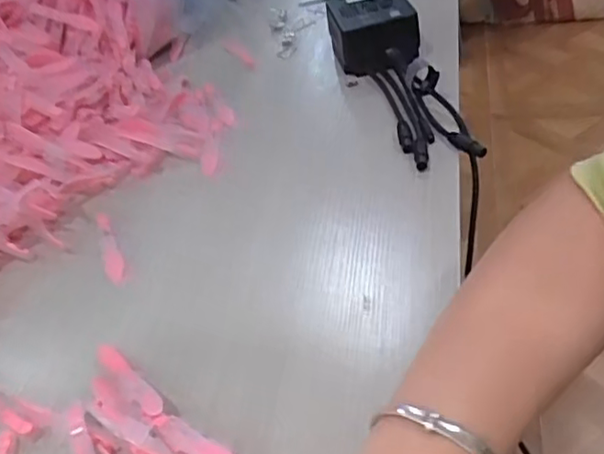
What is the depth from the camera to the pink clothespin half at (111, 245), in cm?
47.5
